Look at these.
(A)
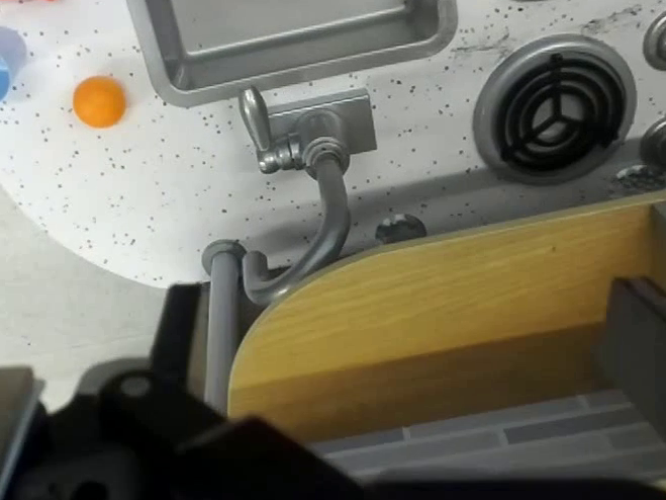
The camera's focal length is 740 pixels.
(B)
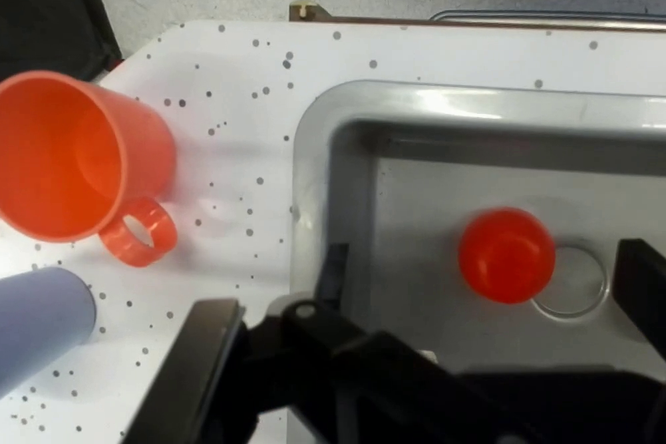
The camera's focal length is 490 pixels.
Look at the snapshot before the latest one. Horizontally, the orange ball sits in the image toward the left.
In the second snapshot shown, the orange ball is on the right.
